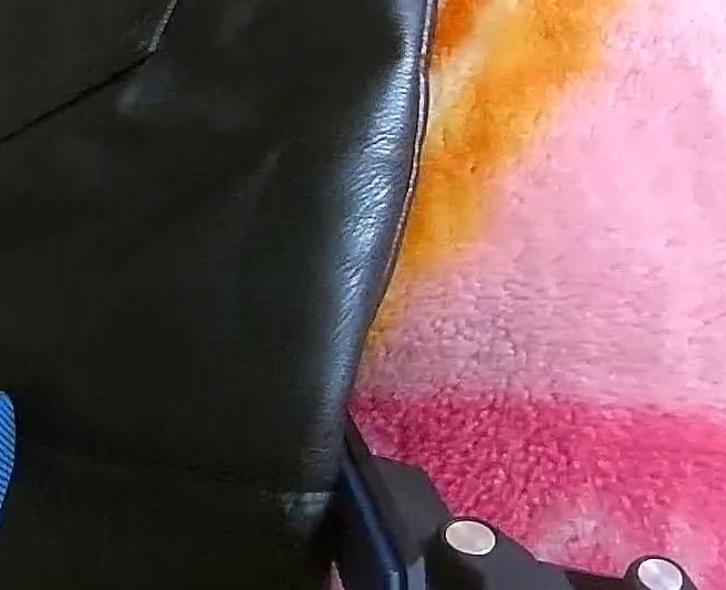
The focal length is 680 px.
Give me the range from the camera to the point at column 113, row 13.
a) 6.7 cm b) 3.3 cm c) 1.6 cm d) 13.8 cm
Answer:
d
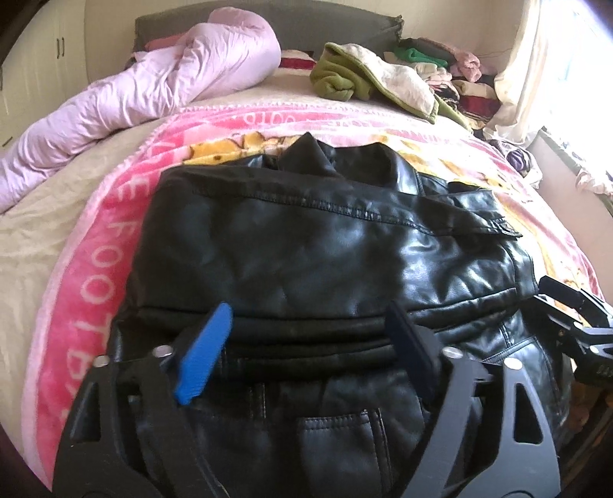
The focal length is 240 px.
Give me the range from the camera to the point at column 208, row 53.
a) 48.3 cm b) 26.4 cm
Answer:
a
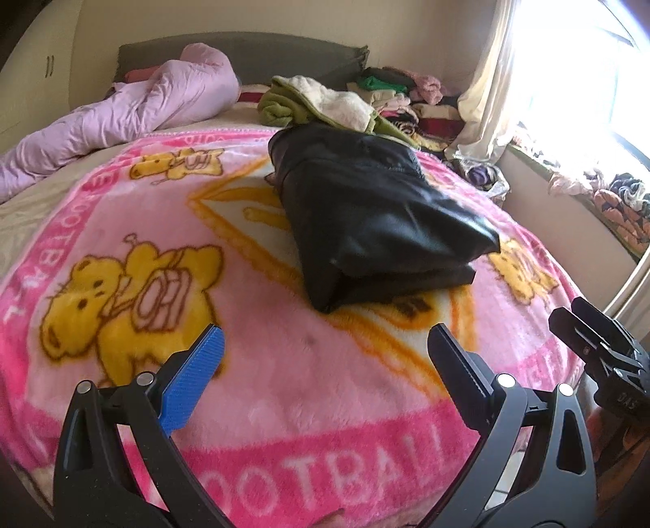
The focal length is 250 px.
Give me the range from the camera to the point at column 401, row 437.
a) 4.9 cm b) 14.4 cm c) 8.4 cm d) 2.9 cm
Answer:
b
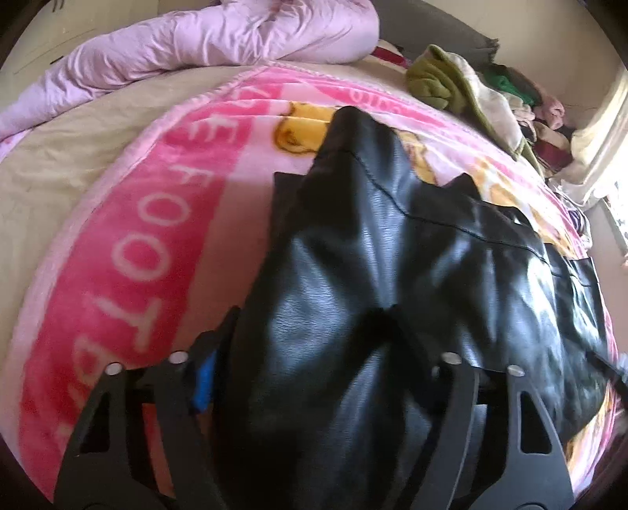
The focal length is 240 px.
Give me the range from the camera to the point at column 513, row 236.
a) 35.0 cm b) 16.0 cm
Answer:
b
